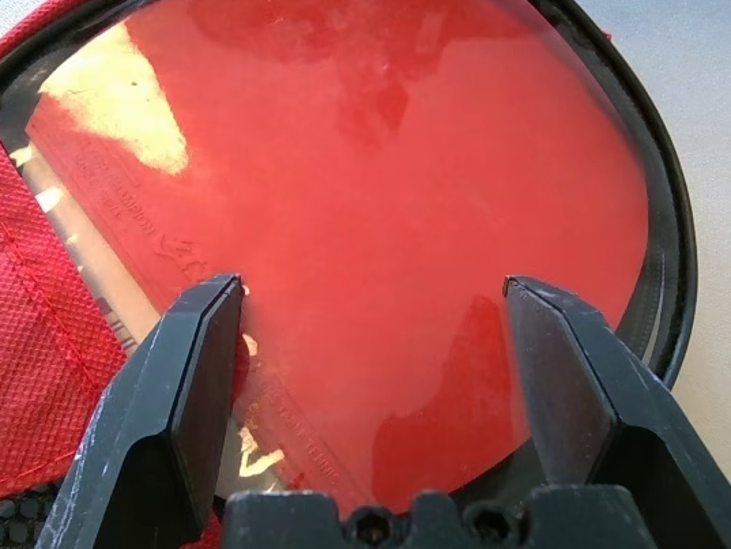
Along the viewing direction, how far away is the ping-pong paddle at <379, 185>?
13.5 centimetres
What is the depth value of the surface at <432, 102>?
14.5 centimetres
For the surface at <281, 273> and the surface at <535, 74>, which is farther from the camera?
The surface at <535, 74>
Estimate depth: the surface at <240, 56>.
13.9 centimetres
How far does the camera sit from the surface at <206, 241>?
12.3 centimetres
